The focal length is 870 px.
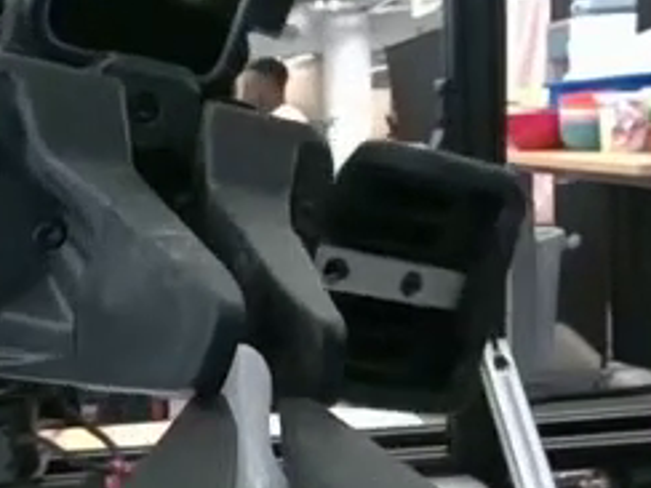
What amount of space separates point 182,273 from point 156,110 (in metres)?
0.08

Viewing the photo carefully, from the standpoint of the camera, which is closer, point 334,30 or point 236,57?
point 236,57

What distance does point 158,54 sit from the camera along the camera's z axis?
0.19 metres

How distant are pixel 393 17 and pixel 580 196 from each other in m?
1.80

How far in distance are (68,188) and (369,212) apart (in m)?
0.09

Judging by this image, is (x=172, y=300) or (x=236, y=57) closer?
(x=172, y=300)

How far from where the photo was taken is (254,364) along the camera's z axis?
0.367ft

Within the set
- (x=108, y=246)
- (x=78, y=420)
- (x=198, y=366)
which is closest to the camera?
(x=198, y=366)

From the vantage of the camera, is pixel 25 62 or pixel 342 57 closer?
pixel 25 62

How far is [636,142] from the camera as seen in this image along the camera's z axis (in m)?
2.31

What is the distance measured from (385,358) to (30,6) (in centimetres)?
11.5

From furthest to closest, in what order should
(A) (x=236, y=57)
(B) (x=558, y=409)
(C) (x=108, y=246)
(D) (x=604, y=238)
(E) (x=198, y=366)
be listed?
(D) (x=604, y=238) > (B) (x=558, y=409) > (A) (x=236, y=57) > (C) (x=108, y=246) > (E) (x=198, y=366)

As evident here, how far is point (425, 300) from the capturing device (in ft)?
0.69

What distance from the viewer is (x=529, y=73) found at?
11.744 ft

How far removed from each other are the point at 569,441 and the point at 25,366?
617mm

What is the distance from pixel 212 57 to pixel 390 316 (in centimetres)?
7.5

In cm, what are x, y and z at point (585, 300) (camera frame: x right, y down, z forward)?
(101.6, 23.0, 367.0)

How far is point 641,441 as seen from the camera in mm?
696

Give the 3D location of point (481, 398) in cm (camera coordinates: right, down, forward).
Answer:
(11.1, 11.5, 65.8)

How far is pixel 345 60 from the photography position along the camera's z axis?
4.86m

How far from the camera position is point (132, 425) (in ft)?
2.44

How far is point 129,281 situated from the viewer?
4.84 inches

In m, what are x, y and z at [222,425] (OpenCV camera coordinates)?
(-0.012, 0.020, 0.095)
